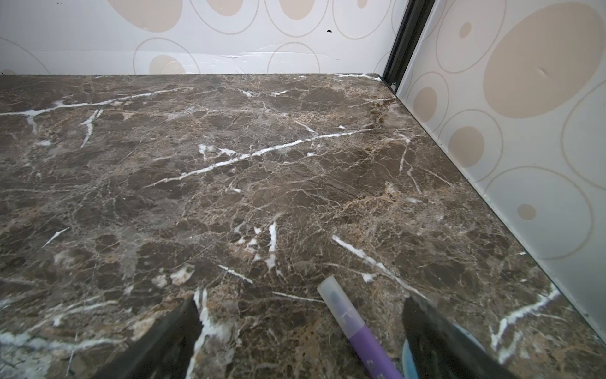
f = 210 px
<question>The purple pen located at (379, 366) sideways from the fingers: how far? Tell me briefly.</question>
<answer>Close to 5cm right.</answer>
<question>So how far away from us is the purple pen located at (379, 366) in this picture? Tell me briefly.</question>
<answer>13cm from the camera.</answer>
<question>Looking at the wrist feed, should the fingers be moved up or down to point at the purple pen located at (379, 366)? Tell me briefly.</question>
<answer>Go down.</answer>
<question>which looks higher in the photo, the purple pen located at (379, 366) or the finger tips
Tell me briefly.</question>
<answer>In the photo, the finger tips appear higher than the purple pen located at (379, 366).</answer>
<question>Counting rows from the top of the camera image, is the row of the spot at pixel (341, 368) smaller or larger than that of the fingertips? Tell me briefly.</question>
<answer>The row number is larger for the spot at pixel (341, 368).</answer>
